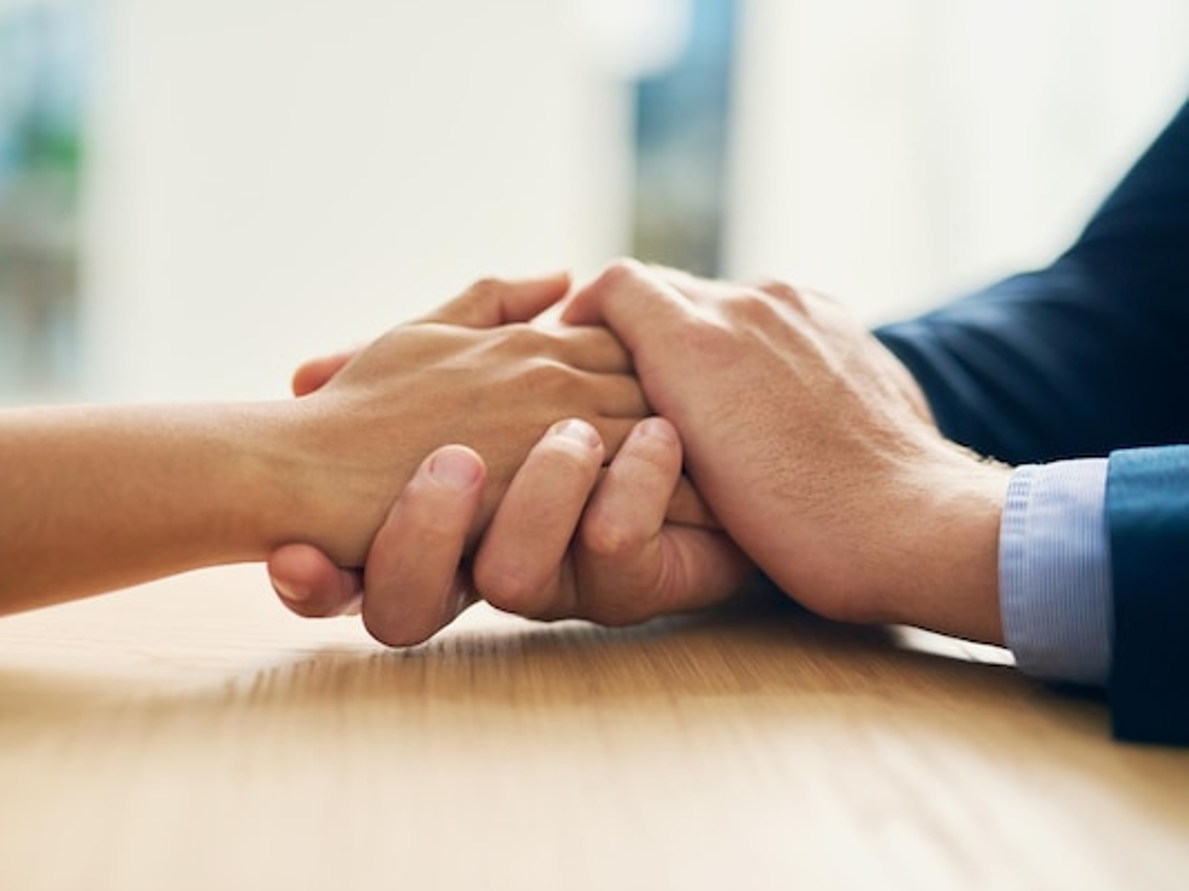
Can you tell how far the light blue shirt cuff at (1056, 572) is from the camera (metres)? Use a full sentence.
The light blue shirt cuff at (1056, 572) appears at a camera distance of 0.724 metres.
